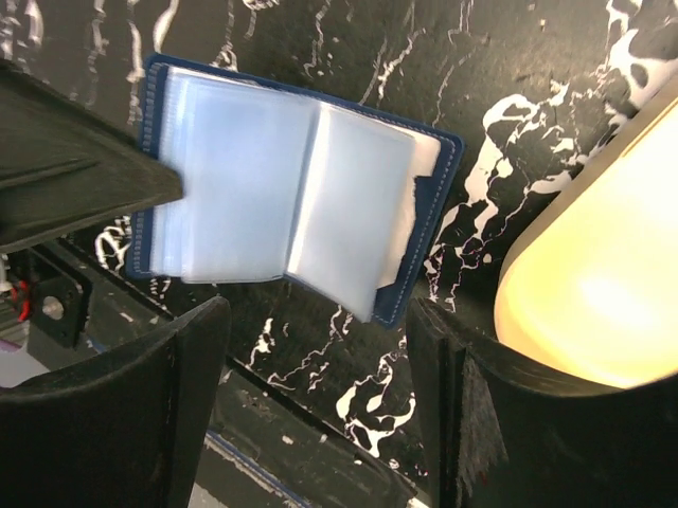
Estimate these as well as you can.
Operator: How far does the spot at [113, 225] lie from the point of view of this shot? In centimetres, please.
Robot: 28.9 cm
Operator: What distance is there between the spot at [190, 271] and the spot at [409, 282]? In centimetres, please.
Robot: 10.8 cm
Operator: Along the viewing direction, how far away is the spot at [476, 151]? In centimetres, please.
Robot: 19.1 cm
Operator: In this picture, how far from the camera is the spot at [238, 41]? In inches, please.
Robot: 8.6 in
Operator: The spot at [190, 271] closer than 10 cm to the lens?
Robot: No
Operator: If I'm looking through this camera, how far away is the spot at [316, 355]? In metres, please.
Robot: 0.254 m
